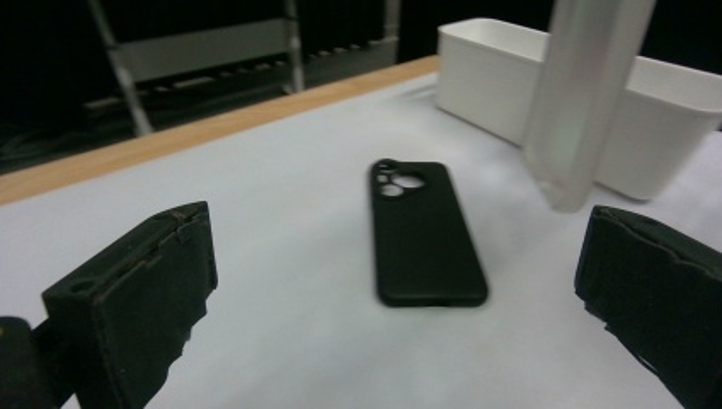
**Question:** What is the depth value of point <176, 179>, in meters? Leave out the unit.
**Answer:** 0.350

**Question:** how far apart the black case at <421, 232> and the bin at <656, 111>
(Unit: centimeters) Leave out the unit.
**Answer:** 21.1

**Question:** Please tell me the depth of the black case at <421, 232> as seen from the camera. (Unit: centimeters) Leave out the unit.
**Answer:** 28.7

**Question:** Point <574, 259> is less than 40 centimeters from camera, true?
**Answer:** Yes

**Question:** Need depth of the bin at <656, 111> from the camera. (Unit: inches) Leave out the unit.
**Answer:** 11.5

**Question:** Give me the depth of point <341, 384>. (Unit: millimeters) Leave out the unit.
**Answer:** 207

